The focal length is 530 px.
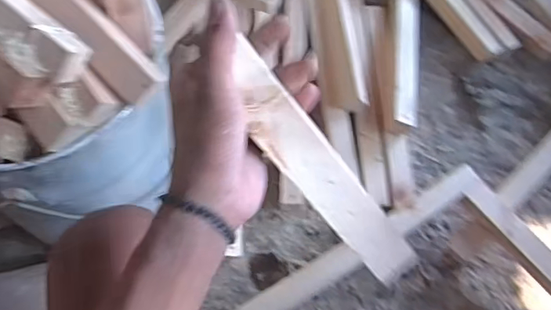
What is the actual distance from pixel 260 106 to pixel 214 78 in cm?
4.6

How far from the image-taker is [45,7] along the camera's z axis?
1.590 ft

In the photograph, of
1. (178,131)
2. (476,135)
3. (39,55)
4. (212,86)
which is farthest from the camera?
(476,135)

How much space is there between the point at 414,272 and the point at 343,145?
229 mm

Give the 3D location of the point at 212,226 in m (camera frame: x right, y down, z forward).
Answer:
(-0.038, 0.043, 0.318)

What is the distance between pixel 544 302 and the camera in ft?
2.596

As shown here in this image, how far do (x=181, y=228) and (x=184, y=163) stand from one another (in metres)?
0.041

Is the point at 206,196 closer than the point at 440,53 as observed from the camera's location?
Yes

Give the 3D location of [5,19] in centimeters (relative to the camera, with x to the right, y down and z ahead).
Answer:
(-23.5, -11.8, 45.5)

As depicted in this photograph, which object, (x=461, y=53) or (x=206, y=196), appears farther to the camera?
(x=461, y=53)

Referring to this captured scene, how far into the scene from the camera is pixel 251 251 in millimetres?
837

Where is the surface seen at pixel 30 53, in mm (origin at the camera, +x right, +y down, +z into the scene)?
(-214, -89, 459)

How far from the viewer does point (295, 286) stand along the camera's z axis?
80.0 centimetres

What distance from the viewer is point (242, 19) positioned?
3.351 feet

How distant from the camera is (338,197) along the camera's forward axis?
0.374 metres

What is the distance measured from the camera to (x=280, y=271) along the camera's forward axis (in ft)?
2.679

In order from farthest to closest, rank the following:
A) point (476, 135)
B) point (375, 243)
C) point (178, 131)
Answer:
point (476, 135) → point (375, 243) → point (178, 131)

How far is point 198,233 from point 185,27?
0.743 m

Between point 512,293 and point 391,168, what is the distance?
0.260m

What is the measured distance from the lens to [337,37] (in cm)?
95.4

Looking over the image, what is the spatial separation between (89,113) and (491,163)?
26.34 inches

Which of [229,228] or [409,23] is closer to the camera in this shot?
[229,228]

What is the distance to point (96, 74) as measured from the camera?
494mm
